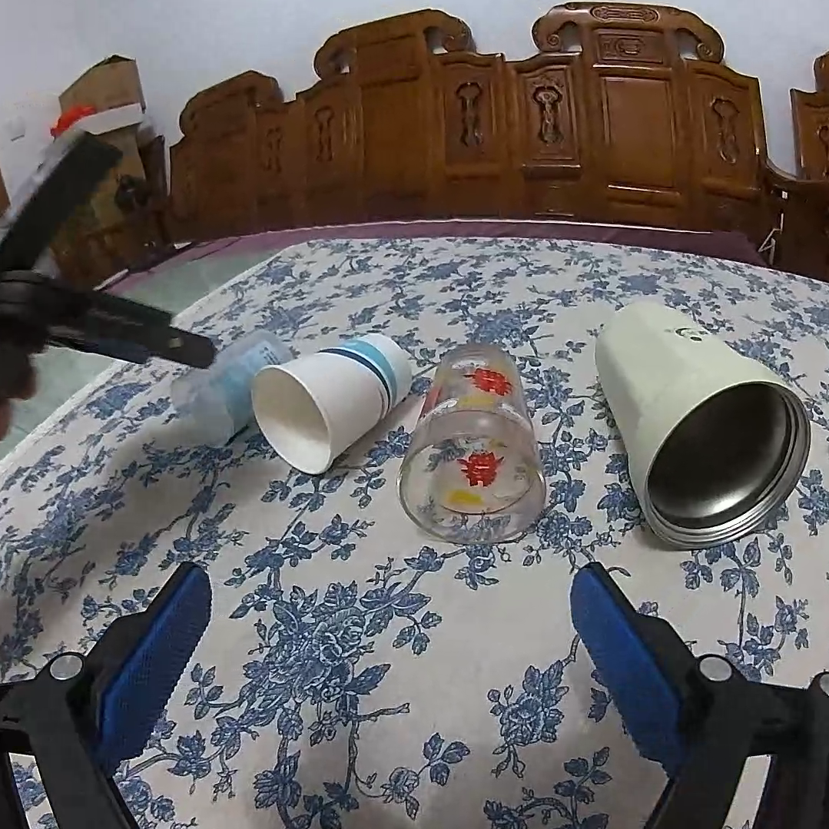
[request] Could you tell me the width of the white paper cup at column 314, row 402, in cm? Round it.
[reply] roughly 6 centimetres
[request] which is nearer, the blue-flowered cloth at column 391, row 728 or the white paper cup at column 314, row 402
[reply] the blue-flowered cloth
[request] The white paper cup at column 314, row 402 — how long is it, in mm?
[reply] roughly 101 millimetres
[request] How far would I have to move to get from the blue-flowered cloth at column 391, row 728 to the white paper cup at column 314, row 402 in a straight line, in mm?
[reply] roughly 171 millimetres
